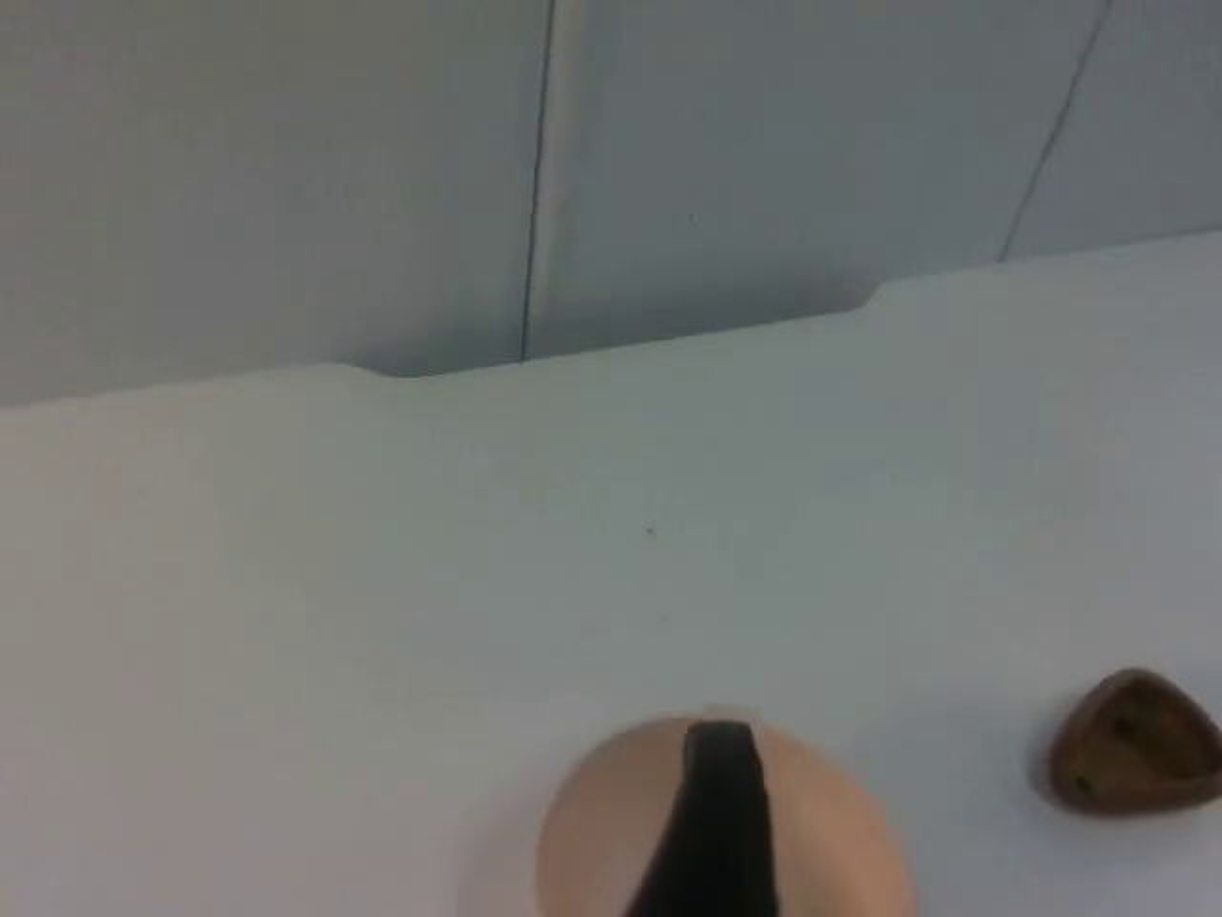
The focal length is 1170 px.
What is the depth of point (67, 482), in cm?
64.6
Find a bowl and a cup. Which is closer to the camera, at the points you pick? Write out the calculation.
Bowl: pixel (837, 841), depth ≈ 49.3 cm
Cup: pixel (1137, 740), depth ≈ 59.8 cm
Comparison: 49.3 < 59.8
Closer to the camera: bowl
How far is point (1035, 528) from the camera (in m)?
0.710
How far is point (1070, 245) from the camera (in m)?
0.956
